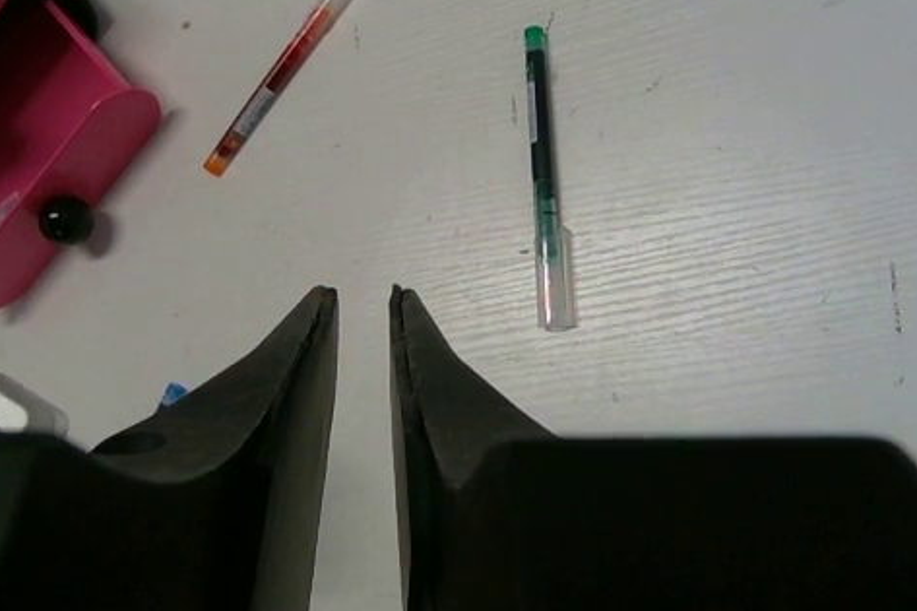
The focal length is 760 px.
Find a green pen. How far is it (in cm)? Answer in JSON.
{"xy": [557, 315], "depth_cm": 32.8}
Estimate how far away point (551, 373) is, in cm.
32.7
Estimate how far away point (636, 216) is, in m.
0.326
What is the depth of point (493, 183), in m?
0.359
